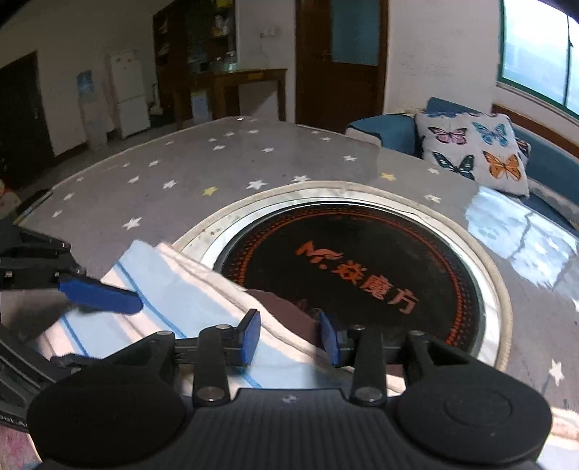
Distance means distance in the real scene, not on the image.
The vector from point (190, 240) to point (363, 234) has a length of 0.175 m.
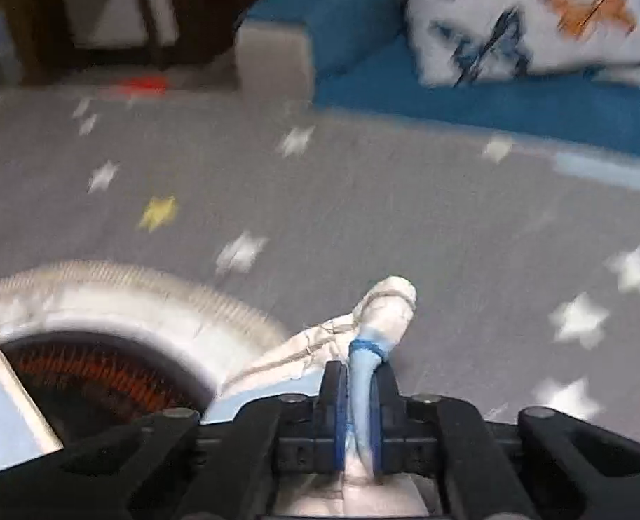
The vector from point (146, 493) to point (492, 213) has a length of 0.242 m.
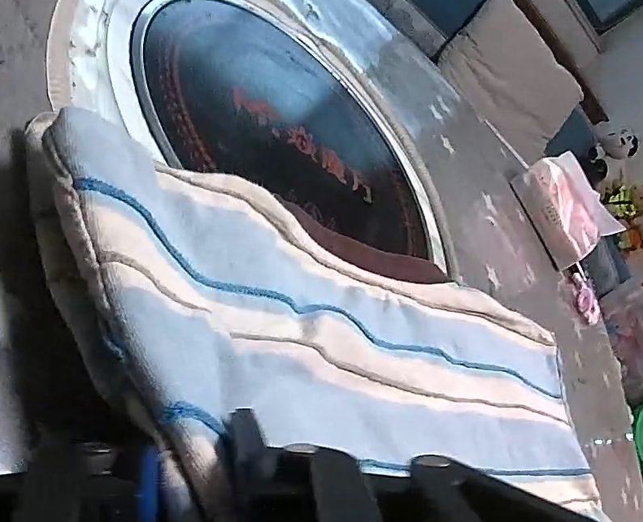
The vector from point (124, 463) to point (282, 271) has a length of 0.139 m.
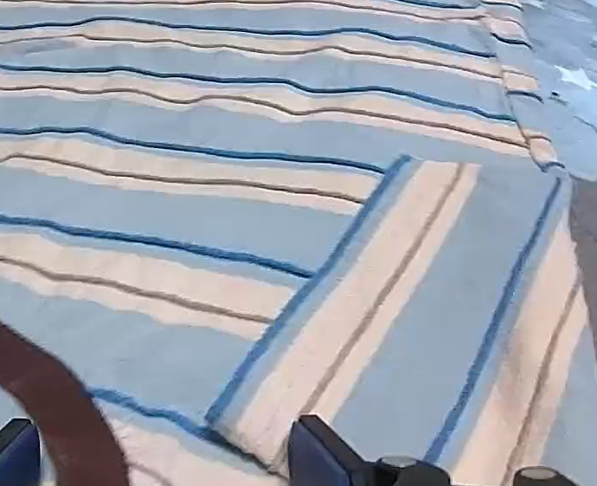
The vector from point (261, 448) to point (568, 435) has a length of 0.086 m.
